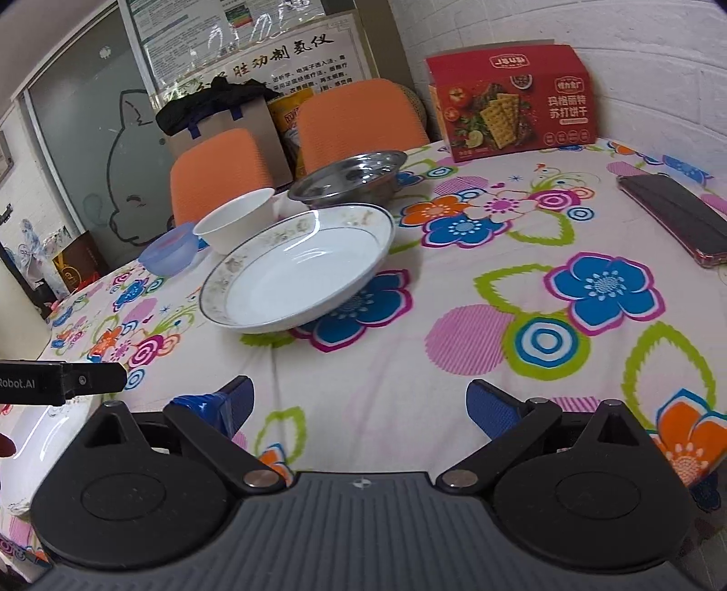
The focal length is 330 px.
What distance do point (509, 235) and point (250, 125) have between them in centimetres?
116.5

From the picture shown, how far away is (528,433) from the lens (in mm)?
71

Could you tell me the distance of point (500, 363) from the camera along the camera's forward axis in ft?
0.54

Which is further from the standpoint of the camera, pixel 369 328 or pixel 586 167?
pixel 586 167

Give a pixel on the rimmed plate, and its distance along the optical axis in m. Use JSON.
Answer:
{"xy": [300, 267], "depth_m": 0.309}

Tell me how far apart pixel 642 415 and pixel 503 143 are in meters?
0.40

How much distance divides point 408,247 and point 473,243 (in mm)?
56

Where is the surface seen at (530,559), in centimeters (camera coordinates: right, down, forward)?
(2.4, 3.8, 3.4)

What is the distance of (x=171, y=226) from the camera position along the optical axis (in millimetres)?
1498

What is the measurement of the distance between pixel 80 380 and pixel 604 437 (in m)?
0.23

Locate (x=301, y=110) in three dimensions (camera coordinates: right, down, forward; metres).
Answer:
(-0.187, -0.553, 0.889)

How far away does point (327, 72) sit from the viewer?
3.847 ft

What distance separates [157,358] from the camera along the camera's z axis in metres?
0.27

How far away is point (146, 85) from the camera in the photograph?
41.52 inches

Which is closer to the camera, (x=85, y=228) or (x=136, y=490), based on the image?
(x=136, y=490)

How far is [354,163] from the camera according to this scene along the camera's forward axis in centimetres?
41.8

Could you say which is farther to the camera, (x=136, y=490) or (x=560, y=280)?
(x=560, y=280)

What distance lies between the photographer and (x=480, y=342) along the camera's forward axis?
0.18 metres
